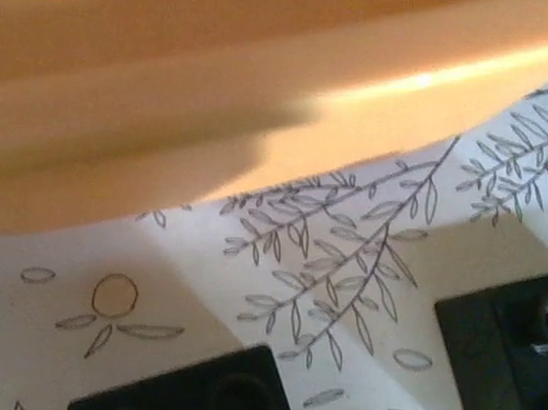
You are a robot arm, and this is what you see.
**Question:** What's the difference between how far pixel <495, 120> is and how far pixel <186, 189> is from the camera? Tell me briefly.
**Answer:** Close to 0.035 meters.

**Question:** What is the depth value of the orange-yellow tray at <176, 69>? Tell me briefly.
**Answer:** 0.042 meters.

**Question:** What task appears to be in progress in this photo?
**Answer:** Possibly positioning a gripper near an object.

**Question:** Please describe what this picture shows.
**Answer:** The picture shows a large orange-yellow object above a white surface decorated with outlined leaves and branches, with two dark gripper parts visible along the lower edge.

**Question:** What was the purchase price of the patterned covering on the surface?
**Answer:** The photo cannot show that.

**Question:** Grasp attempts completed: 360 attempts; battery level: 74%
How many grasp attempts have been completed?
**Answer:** A total of 360 grasp attempts have been completed.

